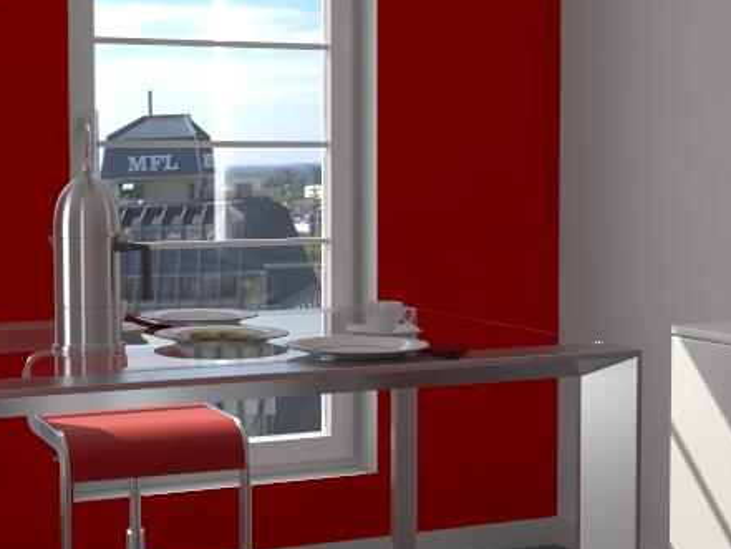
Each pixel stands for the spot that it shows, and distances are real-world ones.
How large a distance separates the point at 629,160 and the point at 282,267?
3.73 ft

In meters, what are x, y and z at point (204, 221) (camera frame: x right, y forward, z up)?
(-0.50, 4.54, 0.17)

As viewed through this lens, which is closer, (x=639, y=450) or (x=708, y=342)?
(x=639, y=450)

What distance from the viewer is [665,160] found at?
177 inches

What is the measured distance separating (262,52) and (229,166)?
0.38 metres

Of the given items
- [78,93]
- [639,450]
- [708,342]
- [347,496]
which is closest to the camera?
[639,450]

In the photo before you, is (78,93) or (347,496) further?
(347,496)

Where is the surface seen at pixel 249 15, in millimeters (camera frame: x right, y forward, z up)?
(-363, 4567, 808)

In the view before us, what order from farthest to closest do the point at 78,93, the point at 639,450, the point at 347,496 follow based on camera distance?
the point at 347,496 → the point at 78,93 → the point at 639,450

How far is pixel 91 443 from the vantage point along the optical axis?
2.98 metres

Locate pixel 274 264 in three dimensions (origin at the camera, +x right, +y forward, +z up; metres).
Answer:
(-0.29, 4.66, 0.03)

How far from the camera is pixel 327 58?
4.69m

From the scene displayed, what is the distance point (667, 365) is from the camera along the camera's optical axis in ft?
14.8

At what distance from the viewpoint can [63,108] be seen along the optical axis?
419cm

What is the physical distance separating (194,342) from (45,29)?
2140 mm

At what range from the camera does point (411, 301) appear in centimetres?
475

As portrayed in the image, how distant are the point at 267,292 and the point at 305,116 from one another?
57 cm

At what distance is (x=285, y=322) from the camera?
2.64m

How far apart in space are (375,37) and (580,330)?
3.88ft

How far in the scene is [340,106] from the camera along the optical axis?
471cm

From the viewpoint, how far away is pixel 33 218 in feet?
13.7

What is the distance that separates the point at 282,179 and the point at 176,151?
0.37 metres
